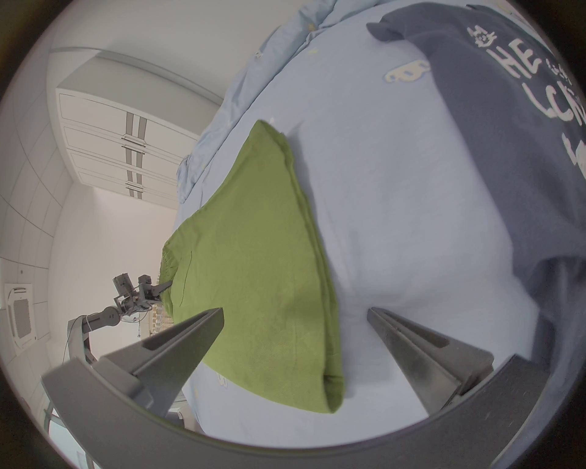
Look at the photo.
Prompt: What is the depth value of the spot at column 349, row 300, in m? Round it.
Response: The depth is 0.09m.

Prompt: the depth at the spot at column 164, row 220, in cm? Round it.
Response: About 216cm from the camera.

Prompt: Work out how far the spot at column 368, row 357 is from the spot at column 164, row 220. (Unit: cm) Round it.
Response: It's about 301cm.

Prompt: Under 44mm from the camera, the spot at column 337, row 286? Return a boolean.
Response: False

